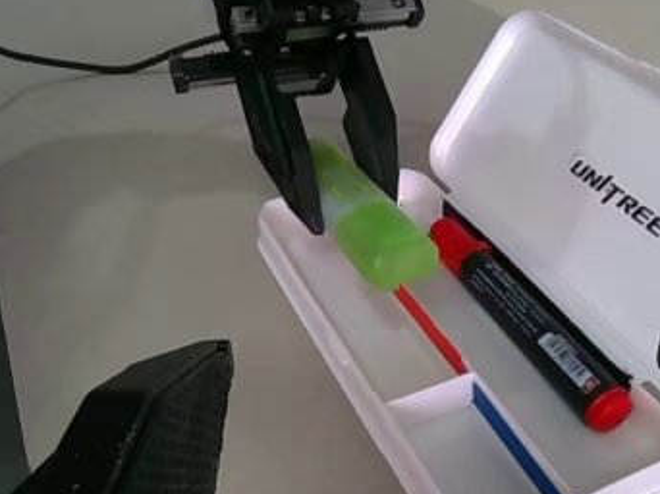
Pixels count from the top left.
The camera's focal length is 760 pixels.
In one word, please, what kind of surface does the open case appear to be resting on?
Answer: Table
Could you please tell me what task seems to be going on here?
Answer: Placing or removing a case item
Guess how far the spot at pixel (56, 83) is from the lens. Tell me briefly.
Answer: Around 52.2 cm.
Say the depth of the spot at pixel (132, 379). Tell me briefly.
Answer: I'd estimate 8.3 cm.
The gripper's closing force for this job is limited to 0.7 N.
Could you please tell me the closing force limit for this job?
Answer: The closing force is limited to 0.7 N.
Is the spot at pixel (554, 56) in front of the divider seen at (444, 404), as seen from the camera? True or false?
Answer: false
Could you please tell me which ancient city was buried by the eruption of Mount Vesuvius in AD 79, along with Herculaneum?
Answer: Pompeii
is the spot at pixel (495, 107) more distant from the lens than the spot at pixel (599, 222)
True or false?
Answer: true
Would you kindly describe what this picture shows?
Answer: A black robotic gripper holds a bright green object over an open white case with compartments, where a black and red marker is lying.
